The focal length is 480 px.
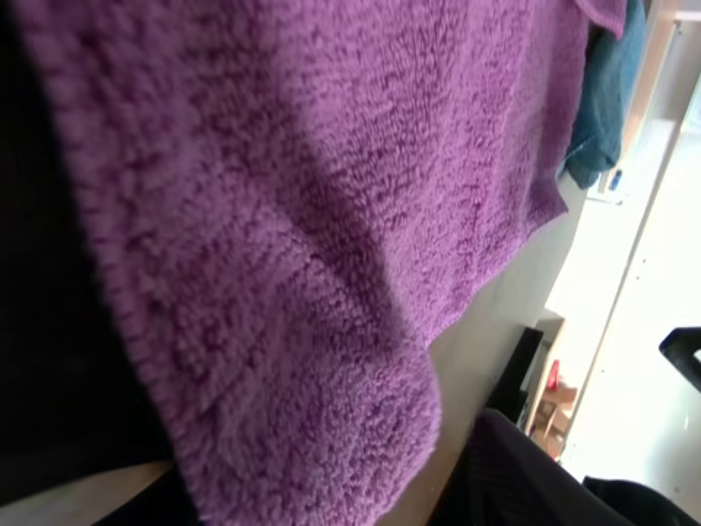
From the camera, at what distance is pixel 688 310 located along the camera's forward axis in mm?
3482

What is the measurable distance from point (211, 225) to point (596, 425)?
4581mm

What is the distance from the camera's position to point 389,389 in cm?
12.0

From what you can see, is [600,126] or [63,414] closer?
[63,414]

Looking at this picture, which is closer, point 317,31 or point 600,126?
point 317,31

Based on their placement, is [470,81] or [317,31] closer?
[317,31]

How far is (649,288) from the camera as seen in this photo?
11.782ft

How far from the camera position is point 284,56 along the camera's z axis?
0.073m

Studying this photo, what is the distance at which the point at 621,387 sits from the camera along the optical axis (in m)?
3.770

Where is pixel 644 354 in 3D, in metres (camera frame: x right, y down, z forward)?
(2.329, 0.723, 3.660)

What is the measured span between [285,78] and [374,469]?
90 mm

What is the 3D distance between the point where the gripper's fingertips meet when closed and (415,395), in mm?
38

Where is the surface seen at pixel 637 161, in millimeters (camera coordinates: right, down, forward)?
(2161, -765, 3487)

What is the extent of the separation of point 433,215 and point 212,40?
0.092 metres

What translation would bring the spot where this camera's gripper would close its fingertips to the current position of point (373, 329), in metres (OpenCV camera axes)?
(0.003, -0.018, 0.017)

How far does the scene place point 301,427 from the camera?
0.309 feet

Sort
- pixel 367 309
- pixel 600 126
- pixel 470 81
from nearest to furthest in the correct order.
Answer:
pixel 367 309 < pixel 470 81 < pixel 600 126

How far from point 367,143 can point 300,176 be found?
0.069 feet

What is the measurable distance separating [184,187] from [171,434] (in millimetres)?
35

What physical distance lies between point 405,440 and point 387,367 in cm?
2.3

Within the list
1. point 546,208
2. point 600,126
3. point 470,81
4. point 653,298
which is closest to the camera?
point 470,81

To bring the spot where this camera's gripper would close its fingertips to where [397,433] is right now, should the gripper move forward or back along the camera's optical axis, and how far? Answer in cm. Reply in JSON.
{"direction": "forward", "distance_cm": 2.7}

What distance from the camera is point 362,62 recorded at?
90mm

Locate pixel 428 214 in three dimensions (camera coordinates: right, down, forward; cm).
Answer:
(2.3, -1.4, 13.8)

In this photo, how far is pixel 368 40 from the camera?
90mm

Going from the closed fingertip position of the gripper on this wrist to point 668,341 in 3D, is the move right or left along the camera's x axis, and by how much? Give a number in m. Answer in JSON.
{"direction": "right", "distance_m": 0.153}

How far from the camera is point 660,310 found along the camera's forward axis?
140.46 inches
